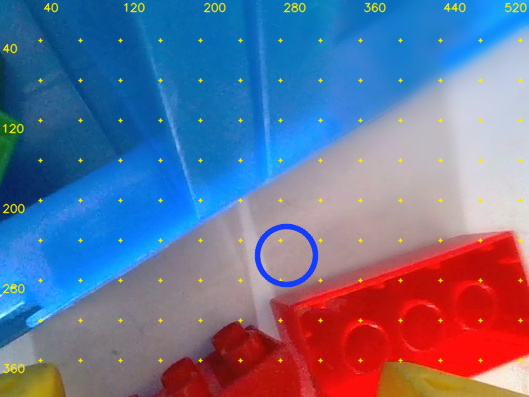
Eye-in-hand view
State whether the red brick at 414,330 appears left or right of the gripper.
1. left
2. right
2. right
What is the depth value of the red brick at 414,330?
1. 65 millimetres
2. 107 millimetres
2. 107 millimetres
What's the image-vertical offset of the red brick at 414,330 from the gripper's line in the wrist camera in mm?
2 millimetres up
